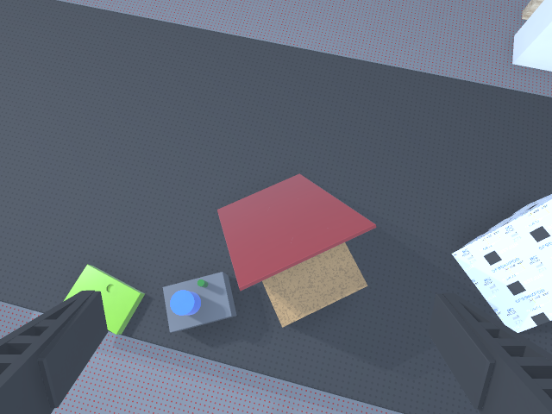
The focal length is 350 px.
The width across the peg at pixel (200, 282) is 0.9 cm.
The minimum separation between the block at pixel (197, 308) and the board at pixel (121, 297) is 4.5 cm.
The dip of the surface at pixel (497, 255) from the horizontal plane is 41 degrees.
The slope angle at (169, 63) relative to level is 0 degrees.
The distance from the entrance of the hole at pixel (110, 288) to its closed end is 0.4 cm.
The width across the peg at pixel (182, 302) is 3.1 cm.
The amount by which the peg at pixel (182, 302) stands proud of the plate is 3.9 cm.
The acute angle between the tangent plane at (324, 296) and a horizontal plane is 0 degrees.
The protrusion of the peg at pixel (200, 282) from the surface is 2.5 cm.
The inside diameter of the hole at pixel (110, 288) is 1.2 cm.
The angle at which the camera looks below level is 73 degrees.
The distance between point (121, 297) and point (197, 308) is 13.7 cm.
